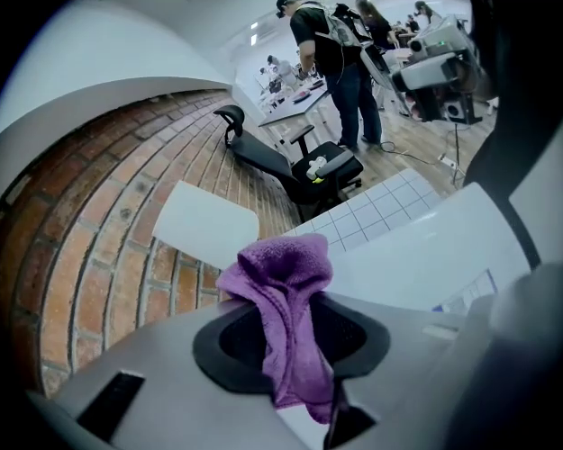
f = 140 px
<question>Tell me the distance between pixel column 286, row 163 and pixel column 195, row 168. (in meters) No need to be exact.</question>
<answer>0.68 m</answer>
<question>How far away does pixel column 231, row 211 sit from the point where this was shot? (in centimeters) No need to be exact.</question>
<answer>27 cm</answer>
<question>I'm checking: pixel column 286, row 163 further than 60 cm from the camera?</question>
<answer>Yes</answer>
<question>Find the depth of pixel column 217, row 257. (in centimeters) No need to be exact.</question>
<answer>24 cm</answer>
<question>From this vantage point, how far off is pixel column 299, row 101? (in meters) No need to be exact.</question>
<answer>1.22 m</answer>
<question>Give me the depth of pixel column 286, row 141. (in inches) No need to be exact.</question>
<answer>97 in</answer>
